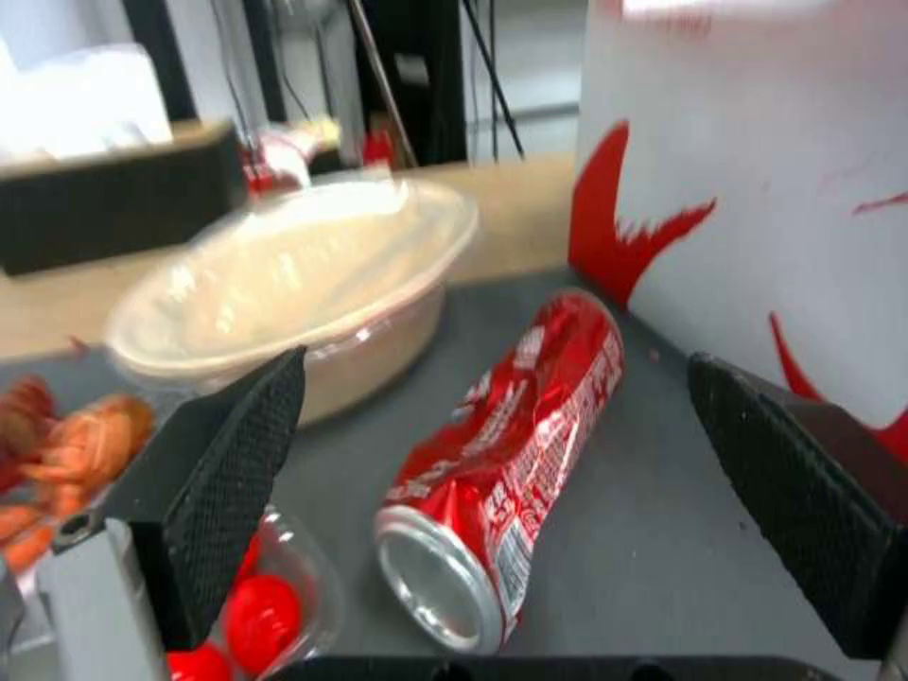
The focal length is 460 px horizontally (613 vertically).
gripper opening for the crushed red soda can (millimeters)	54
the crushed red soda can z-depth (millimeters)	162
